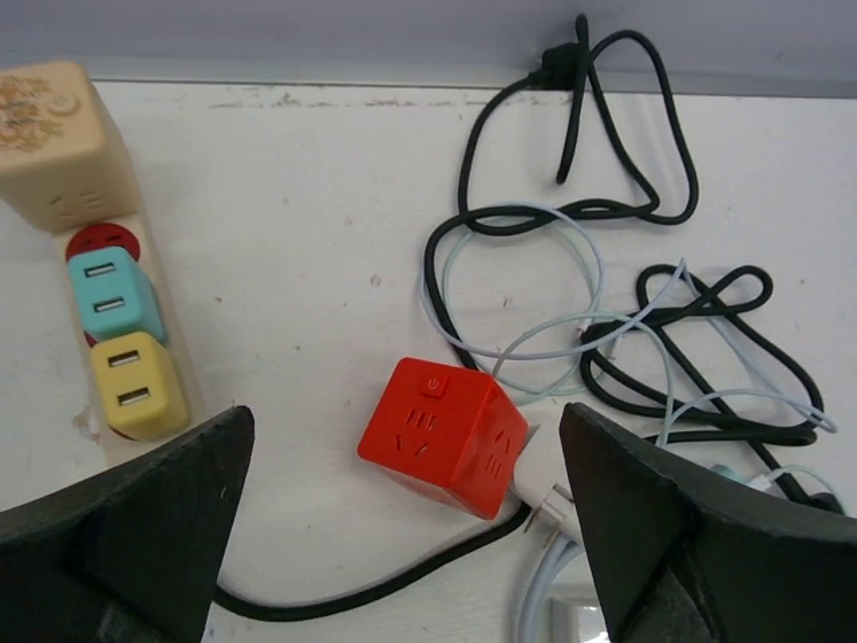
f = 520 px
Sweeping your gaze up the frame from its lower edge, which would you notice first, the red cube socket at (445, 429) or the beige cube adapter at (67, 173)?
the red cube socket
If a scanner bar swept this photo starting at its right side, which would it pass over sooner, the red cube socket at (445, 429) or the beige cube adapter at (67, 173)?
the red cube socket
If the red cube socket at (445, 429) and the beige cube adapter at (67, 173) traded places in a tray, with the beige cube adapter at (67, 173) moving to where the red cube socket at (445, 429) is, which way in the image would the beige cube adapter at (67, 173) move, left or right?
right
